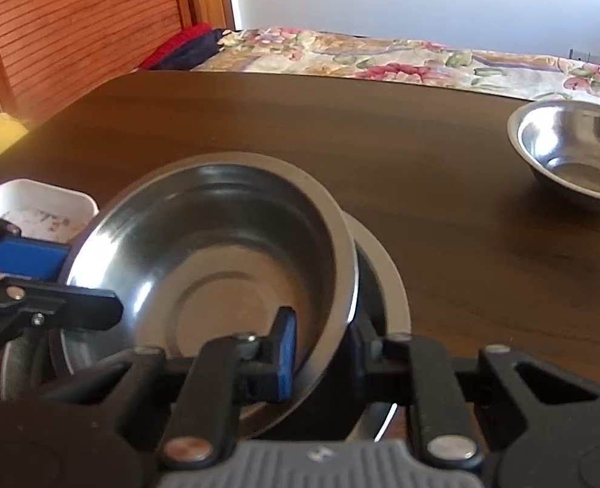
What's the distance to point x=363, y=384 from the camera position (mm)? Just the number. 97
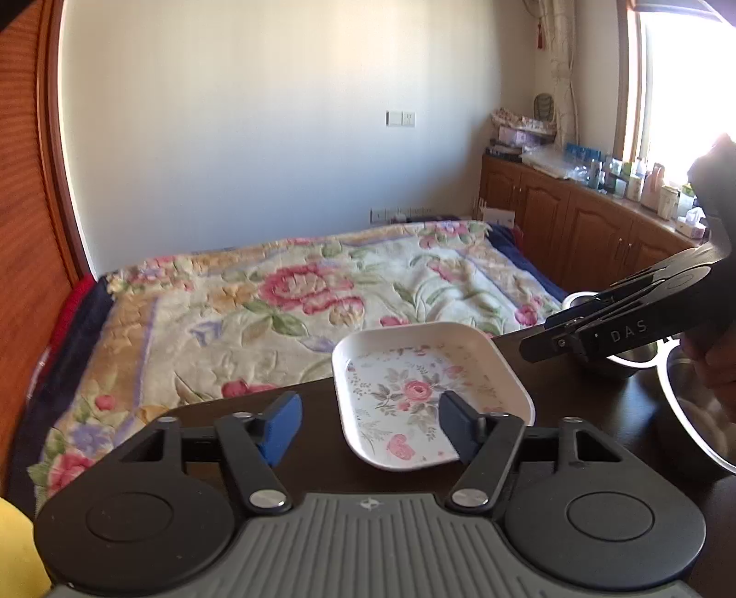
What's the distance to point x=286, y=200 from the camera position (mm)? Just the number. 1677
